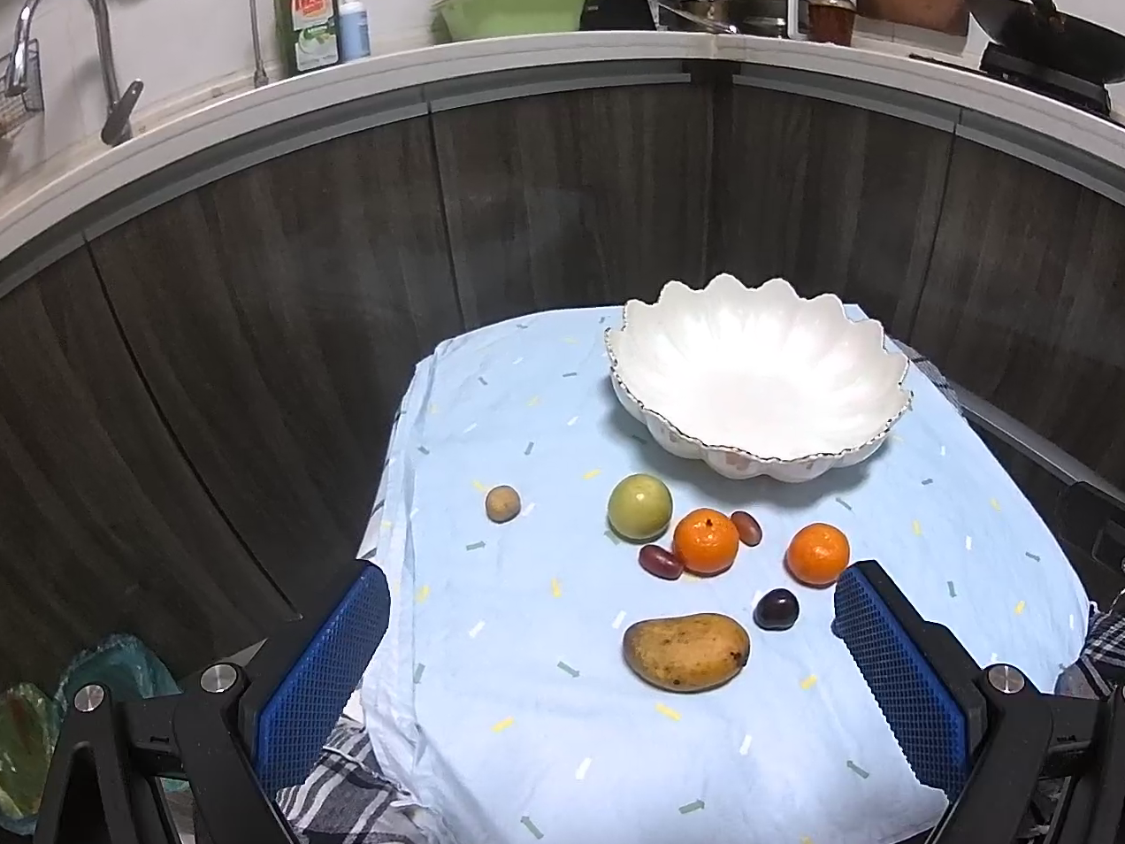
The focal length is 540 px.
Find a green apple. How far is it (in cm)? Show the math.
Pixel: (640, 504)
Opposite edges: (640, 473), (640, 541)
Size in pixels = 541 - 473 = 68 px
True size ≈ 4.9 cm
Depth = focal length × true size / size in pixels = 540 × 4.9 / 68 = 38.9 cm
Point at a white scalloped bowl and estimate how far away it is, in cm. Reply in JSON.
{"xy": [748, 380], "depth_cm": 53.7}
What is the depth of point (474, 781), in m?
0.250
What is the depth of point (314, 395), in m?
0.581
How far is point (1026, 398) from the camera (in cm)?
52.4
